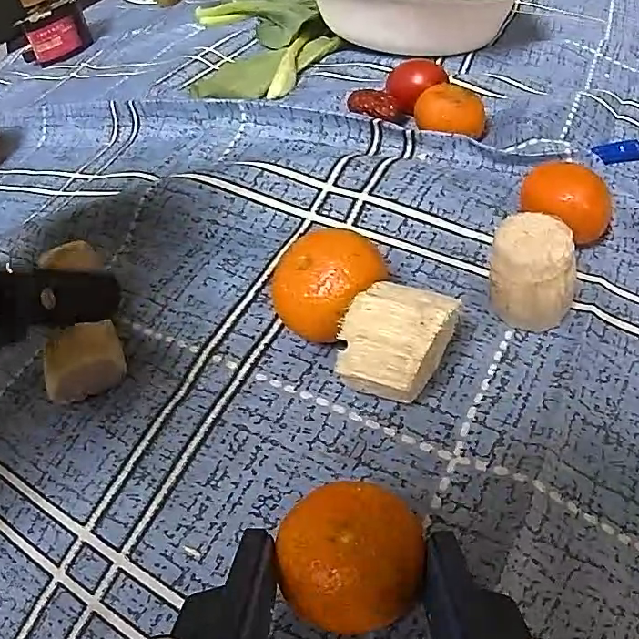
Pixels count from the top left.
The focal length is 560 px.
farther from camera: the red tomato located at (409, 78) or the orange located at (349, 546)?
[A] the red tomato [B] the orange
A
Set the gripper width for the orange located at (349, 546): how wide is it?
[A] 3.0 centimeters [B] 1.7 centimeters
A
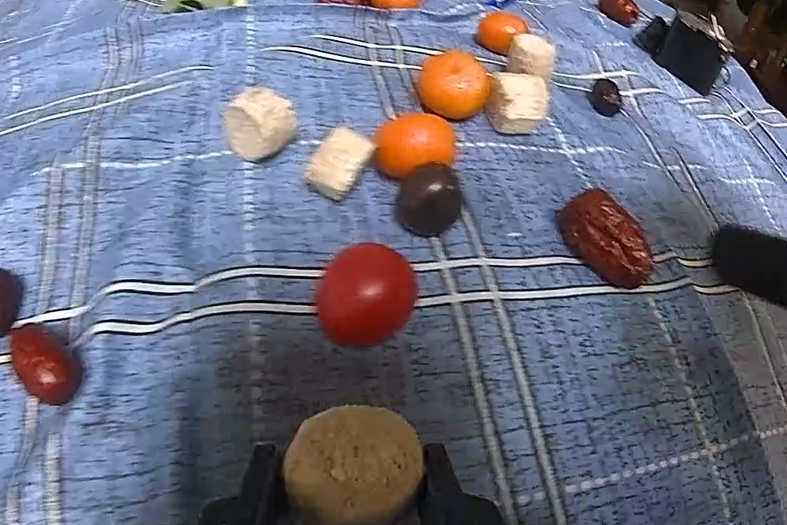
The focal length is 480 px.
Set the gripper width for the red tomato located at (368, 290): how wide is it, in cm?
2.9 centimeters
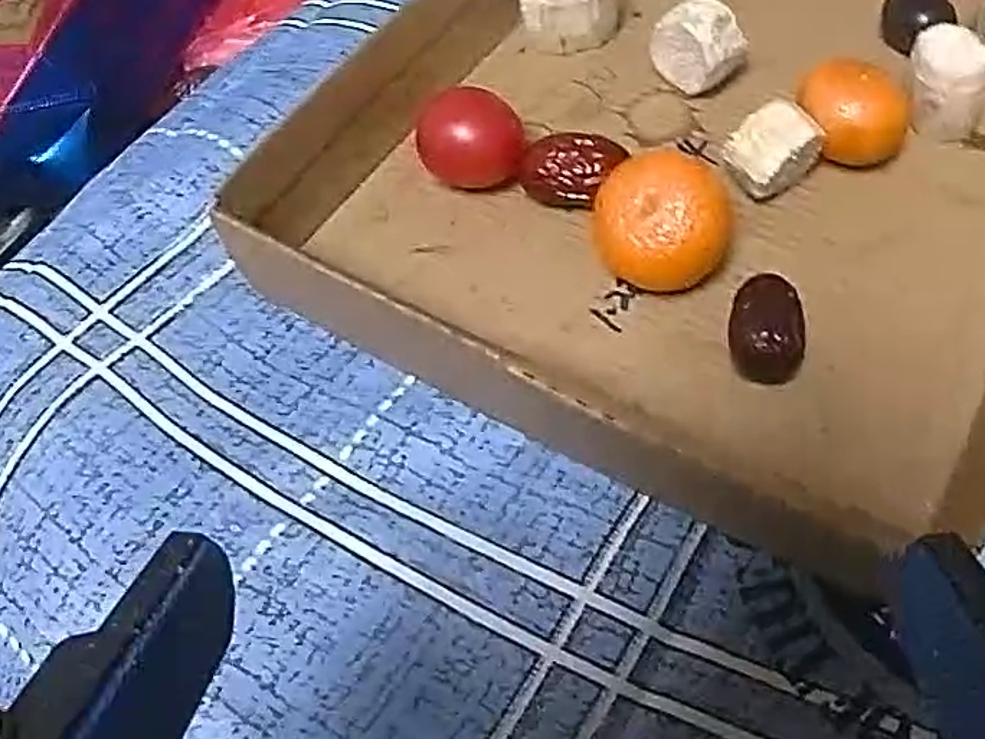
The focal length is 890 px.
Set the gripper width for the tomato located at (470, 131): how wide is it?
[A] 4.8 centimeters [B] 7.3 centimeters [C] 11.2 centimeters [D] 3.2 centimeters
D
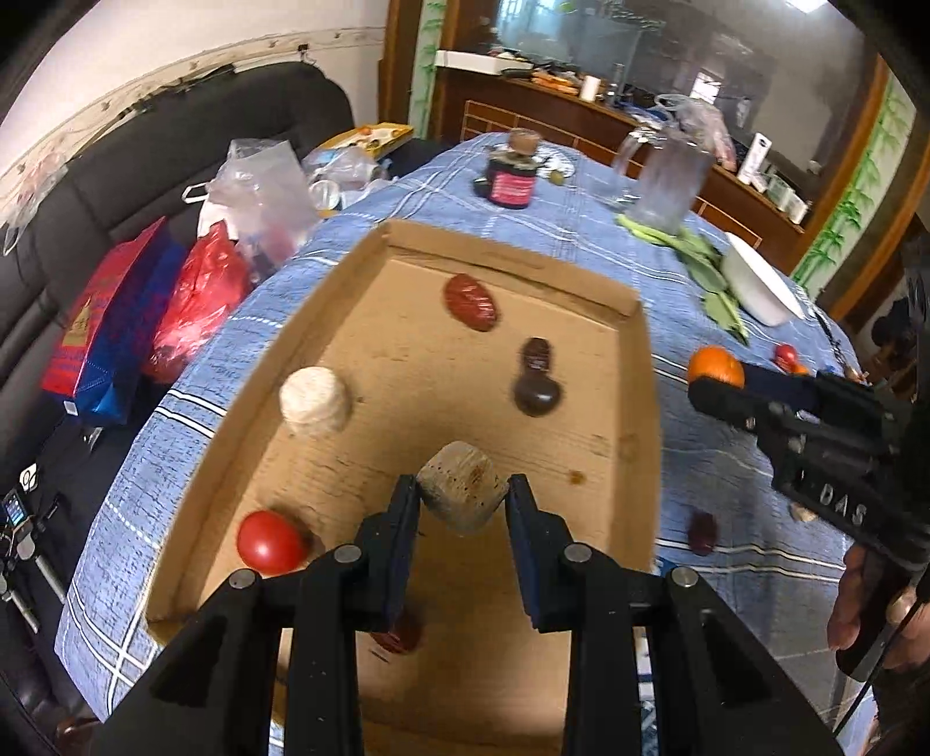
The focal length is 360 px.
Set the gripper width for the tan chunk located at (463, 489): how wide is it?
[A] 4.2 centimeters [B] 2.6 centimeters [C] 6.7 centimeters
B
